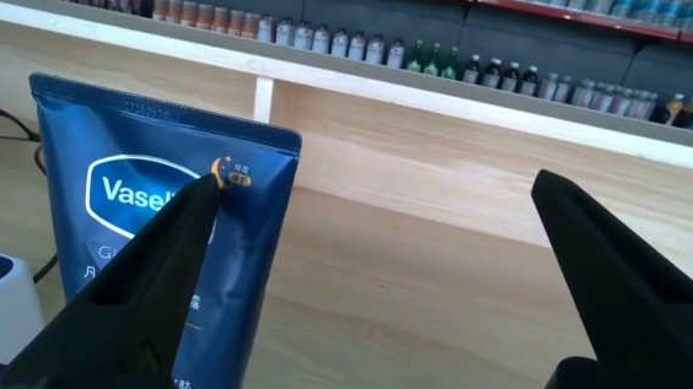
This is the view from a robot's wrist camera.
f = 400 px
Q: what depth is the spot at pixel (431, 65) at
Use millimeters. A rough figure will do.
A: 1760
Q: Along the viewing direction, how far away is the spot at pixel (98, 165), in millimeters? A rough figure will do.
A: 125
Q: Tell me the distance from the viewpoint to the spot at pixel (296, 9). Use millimeters. A rough figure will do.
A: 1928
Q: Tell me the depth offset from the spot at pixel (178, 258) to the spot at pixel (275, 302). Use millimeters. A rough figure will do.
A: 231
Q: depth of the spot at pixel (629, 31)
Use millimeters. A rough figure will do.
A: 1489
